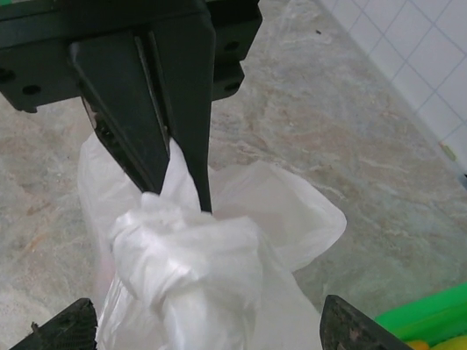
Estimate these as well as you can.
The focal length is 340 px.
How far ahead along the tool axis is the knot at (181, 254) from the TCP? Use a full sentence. The forward offset of the knot at (181, 254) from the gripper's fingertips along the gripper's pointing direction is 0.008m.
